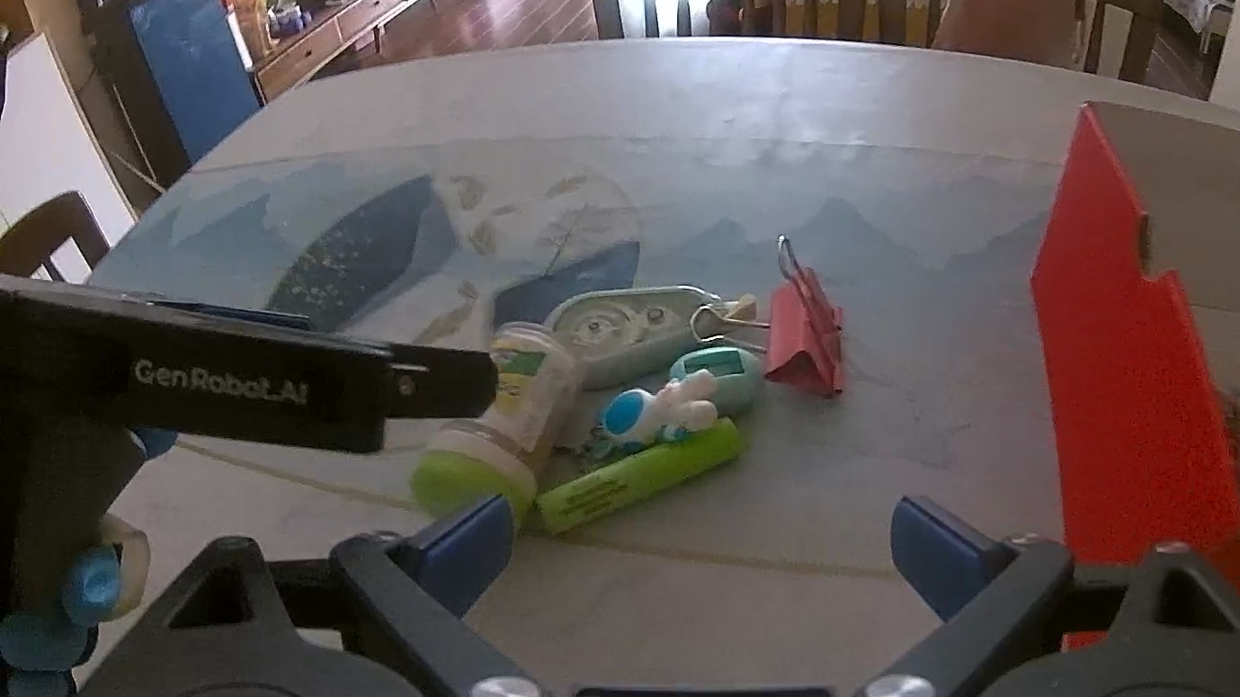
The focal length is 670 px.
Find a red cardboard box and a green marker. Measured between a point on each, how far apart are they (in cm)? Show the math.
Red cardboard box: pixel (1201, 254), depth ≈ 26.7 cm
Green marker: pixel (666, 464), depth ≈ 24.4 cm
Difference across the image ≈ 27.9 cm
Depth difference = 26.7 − 24.4 = 2.3 cm
Straight-line distance = √(difference across the image² + depth difference²) = √(27.9² + 2.3²) = 28.0 cm
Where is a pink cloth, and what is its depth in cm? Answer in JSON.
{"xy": [1012, 2], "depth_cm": 79.6}
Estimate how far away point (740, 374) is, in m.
0.265
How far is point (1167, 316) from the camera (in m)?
0.159
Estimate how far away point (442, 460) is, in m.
0.220
